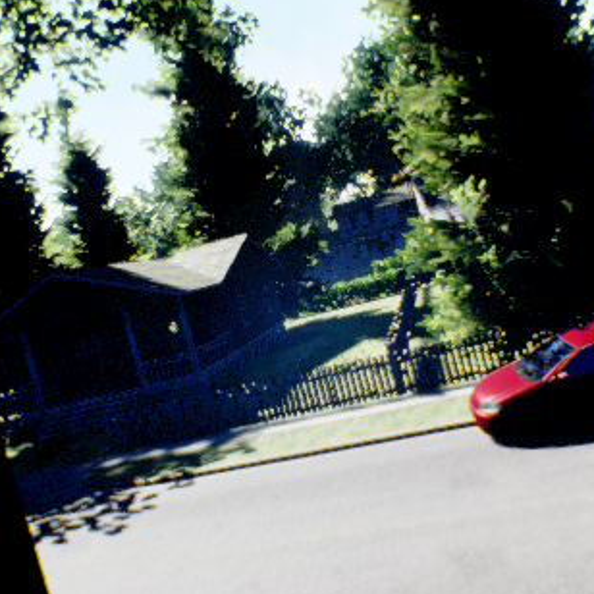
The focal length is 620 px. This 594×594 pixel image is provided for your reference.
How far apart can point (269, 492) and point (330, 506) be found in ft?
6.36

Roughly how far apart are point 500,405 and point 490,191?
22.3 ft

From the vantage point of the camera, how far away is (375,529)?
33.5 feet

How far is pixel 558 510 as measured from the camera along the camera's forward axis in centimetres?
934

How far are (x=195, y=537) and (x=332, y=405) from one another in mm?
7302

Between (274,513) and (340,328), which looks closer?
(274,513)

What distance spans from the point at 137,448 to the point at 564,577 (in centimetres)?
1448

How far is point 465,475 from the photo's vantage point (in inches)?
448

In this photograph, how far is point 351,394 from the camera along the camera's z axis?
64.7 feet

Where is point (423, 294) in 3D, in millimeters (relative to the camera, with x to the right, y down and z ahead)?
(8774, -285, 43572)

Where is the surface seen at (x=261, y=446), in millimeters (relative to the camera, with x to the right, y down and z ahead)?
(-951, 3843, 16196)

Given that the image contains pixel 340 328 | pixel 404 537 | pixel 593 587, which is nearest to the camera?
pixel 593 587

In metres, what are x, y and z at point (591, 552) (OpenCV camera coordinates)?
(3.69, 3.20, 8.09)

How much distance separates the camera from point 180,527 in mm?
12410

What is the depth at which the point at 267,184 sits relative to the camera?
41236 millimetres

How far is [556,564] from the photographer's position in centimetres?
803

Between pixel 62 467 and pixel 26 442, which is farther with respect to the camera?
pixel 26 442

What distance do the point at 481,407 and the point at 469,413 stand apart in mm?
1857

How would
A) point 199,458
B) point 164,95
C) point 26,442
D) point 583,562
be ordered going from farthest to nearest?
point 164,95, point 26,442, point 199,458, point 583,562

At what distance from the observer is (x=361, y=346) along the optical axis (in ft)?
93.3

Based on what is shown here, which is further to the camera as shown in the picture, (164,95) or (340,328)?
(164,95)

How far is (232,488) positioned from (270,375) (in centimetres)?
1293

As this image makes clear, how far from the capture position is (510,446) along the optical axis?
12216mm
